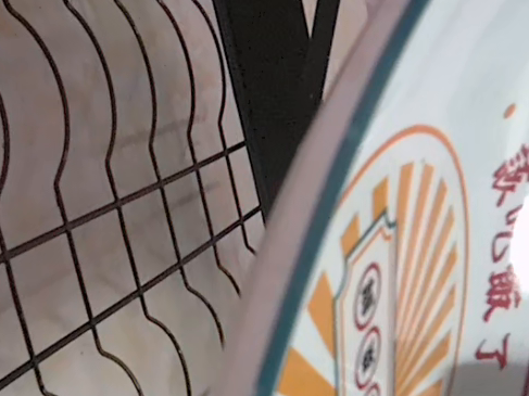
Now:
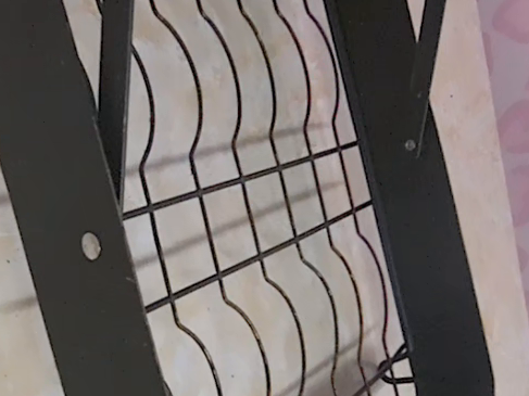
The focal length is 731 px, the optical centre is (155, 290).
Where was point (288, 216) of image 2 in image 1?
[171, 235]
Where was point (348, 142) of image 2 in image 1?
[235, 144]
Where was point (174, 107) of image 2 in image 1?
[33, 119]
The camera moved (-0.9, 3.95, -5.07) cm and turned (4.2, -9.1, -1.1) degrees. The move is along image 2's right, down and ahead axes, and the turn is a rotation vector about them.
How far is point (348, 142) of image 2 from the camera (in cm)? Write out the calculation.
Match in image 1: (235, 144)
Lens distortion: small, but non-square pixels can throw off triangulation
Depth by eye ≈ 45.7 cm
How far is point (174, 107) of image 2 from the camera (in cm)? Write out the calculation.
Match in image 1: (33, 119)
Lens distortion: small, but non-square pixels can throw off triangulation
Depth by eye ≈ 36.3 cm
